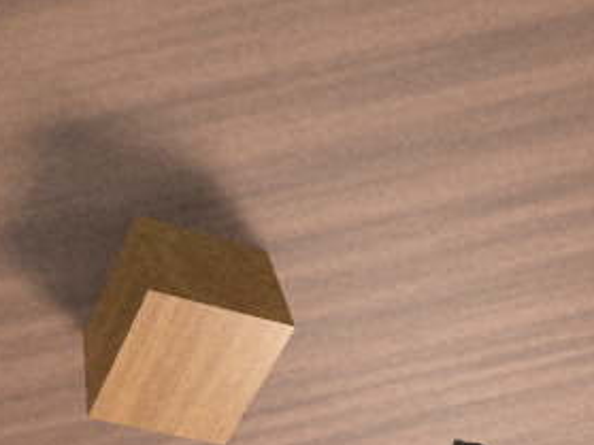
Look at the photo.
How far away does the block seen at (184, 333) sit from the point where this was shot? 14.6cm
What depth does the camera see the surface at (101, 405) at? 15.1cm
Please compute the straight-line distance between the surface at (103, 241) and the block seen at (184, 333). 2.6cm
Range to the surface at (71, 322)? 16.8cm
